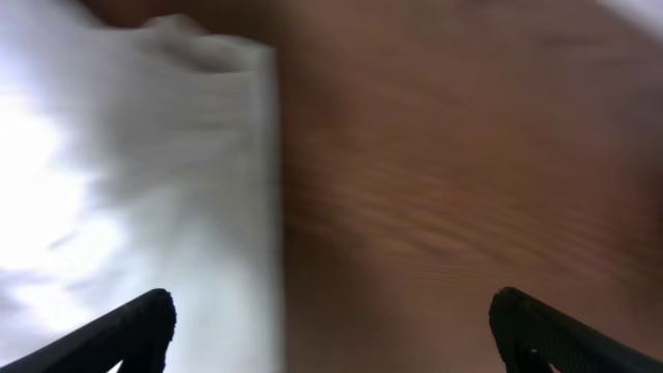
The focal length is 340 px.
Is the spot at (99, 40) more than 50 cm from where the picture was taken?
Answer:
no
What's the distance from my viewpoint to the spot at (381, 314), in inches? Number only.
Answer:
11.3
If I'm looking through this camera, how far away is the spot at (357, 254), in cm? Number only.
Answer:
28.1
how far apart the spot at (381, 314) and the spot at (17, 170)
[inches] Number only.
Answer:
10.2
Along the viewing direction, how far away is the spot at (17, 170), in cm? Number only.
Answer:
16.1
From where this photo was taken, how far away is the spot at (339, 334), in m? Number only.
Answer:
0.270
